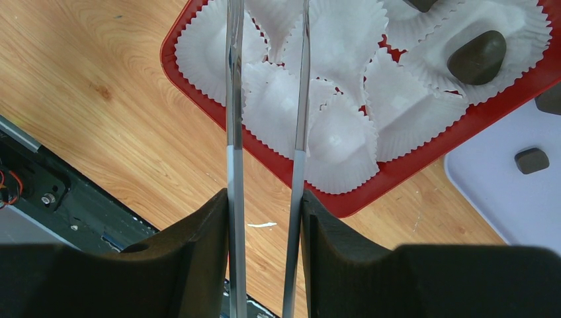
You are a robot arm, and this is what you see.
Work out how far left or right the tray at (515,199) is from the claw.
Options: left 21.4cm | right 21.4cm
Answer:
right 21.4cm
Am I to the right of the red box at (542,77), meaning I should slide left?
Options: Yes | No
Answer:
No
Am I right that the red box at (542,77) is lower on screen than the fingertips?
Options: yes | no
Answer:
no
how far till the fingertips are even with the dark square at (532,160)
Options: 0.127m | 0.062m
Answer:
0.062m
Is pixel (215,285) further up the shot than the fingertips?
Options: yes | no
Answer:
no
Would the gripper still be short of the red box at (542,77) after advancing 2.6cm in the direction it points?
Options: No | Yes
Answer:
Yes
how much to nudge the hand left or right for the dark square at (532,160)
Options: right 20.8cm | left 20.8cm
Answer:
right 20.8cm
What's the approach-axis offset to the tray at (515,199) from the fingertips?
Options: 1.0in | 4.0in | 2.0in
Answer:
2.0in
